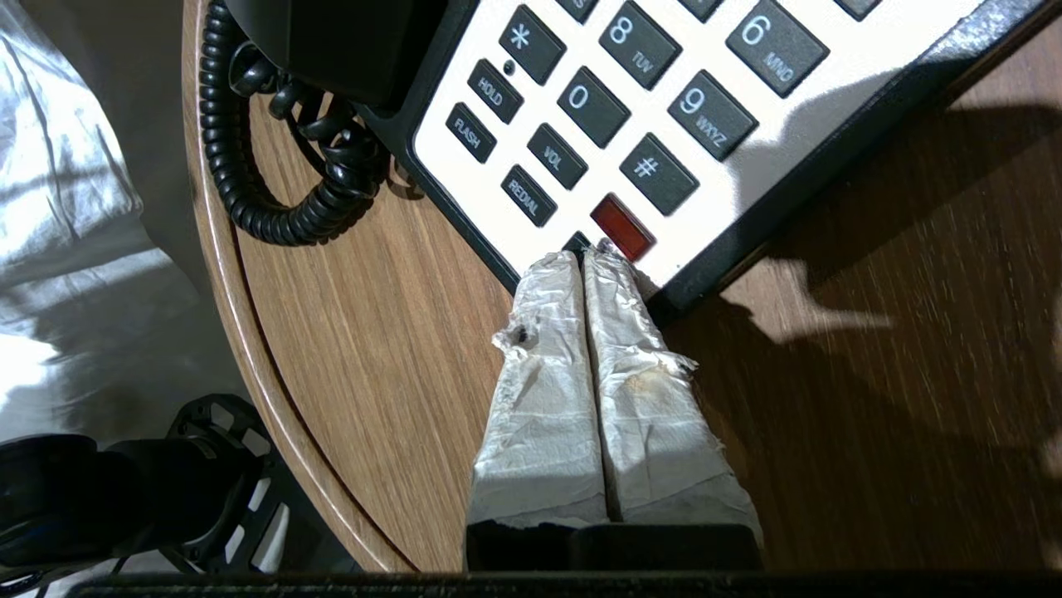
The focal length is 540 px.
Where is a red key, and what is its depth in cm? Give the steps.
Position in the image: (622, 225)
Edges: (599, 203), (646, 253)
Span in pixels = sqrt((646 - 599)**2 + (253 - 203)**2) = 69 px
Physical span ~ 1.5 cm
Depth = focal length * physical span / span in pixels = 540 * 1.5 / 69 = 11.7 cm
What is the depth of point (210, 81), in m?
0.213
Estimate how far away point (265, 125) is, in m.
0.223
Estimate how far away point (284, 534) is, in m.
0.463
